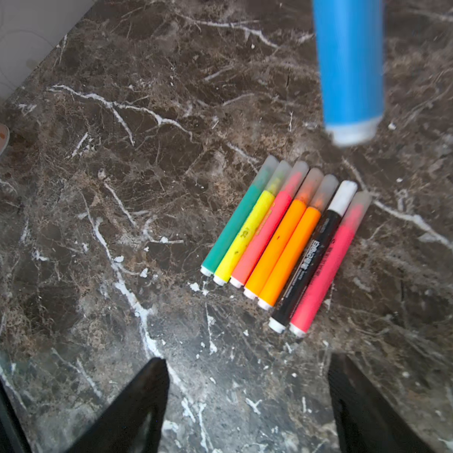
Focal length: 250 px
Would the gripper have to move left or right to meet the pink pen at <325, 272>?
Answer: right
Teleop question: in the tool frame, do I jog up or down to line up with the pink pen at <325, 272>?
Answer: down
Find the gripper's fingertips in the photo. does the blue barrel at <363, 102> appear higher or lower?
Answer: Higher.
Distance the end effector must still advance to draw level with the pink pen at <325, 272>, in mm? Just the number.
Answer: 120
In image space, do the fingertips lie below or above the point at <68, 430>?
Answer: Above.
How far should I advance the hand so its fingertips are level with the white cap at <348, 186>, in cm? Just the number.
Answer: 16.8
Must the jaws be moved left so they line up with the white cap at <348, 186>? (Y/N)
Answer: N.
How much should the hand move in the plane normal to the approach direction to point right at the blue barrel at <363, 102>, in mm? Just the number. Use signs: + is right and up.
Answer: (+30, +85)
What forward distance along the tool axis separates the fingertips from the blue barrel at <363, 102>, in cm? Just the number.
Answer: 1.2
